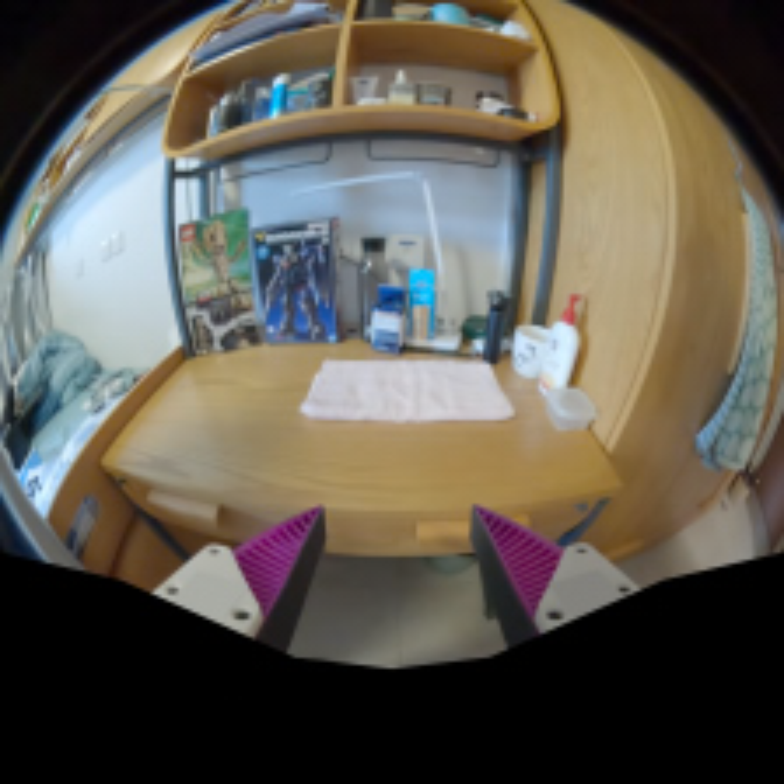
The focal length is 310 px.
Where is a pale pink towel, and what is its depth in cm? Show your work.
Location: (407, 393)
Edge pixels: (309, 392), (502, 392)
Apparent span = 502 − 309 = 193 px
True span ≈ 36.1 cm
Distance = focal length × true span / apparent span = 310 × 36.1 / 193 = 58.0 cm
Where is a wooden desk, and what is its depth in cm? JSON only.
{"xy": [246, 449], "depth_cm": 42.7}
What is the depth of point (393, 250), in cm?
72.5
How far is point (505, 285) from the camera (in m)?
0.806
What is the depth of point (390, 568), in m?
0.962
